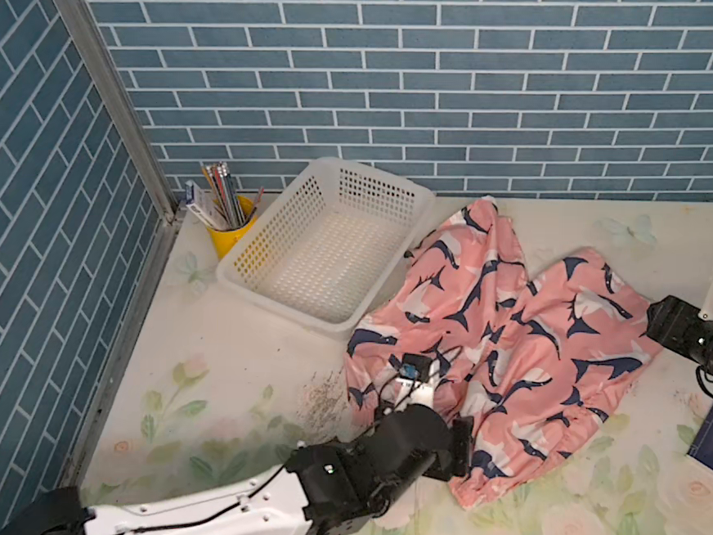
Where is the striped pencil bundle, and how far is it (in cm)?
(232, 211), 106.9 cm
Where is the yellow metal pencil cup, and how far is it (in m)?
(222, 240), 1.054 m
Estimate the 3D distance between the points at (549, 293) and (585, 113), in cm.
33.6
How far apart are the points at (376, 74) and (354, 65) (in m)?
0.04
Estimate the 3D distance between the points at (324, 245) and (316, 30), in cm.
39.2
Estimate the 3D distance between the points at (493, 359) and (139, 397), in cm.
57.3
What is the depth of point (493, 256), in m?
1.05
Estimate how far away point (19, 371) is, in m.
0.82
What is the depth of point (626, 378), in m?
0.96
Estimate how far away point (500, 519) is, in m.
0.84
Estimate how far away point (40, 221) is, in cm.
86.3
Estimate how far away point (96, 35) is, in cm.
96.2
